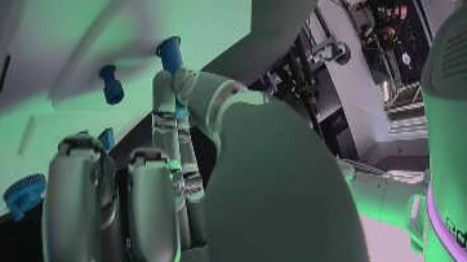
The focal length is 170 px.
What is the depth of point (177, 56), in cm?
12.3
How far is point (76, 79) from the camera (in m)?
0.09
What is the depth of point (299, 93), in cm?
56.8
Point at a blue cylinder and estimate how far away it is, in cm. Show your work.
Pixel: (170, 54)
Opposite edges: (167, 39), (171, 73)
Apparent size = √((171 − 167)² + (73 − 39)²) = 34 px
Real size ≈ 2.4 cm
Distance = focal length × real size / apparent size = 170 × 2.4 / 34 = 12.0 cm
